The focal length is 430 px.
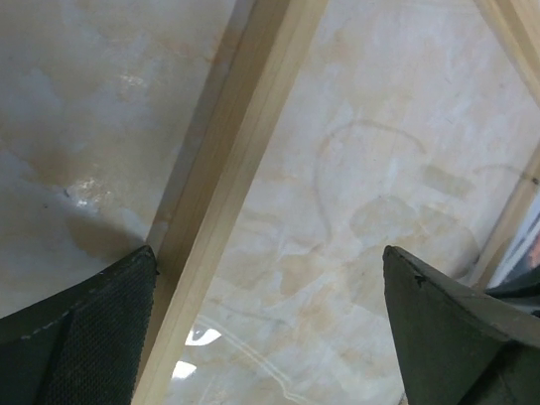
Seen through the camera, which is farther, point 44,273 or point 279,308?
point 279,308

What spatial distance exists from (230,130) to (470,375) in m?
0.105

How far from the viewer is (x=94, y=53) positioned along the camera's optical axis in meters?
0.111

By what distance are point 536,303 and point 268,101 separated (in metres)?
0.357

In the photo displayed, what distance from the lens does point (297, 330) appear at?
0.814 feet

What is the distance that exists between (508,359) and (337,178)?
14.4 cm

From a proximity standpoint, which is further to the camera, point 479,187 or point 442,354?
point 479,187

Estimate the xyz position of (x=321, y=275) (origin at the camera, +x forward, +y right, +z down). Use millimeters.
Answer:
(239, 28, 41)

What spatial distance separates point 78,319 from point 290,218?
0.396ft

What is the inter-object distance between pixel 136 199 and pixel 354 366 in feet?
0.859

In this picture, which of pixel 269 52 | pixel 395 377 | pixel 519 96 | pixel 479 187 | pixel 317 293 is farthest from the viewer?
pixel 395 377

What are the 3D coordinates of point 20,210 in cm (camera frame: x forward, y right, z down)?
(11.5, -6.7, 0.2)

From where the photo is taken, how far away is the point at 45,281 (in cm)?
12.8

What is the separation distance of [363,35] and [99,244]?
0.132 m

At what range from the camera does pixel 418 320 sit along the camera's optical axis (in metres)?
0.111

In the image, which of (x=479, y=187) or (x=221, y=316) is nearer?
(x=221, y=316)

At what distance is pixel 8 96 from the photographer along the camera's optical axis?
102 mm

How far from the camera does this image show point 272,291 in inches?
8.42

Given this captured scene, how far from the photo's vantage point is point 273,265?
204 mm

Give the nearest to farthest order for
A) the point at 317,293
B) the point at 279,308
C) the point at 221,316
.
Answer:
the point at 221,316 < the point at 279,308 < the point at 317,293

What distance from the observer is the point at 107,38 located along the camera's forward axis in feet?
0.365

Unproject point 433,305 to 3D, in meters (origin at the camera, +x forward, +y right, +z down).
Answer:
(0.101, 0.039, 0.024)

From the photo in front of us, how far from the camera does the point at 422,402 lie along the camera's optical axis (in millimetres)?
109
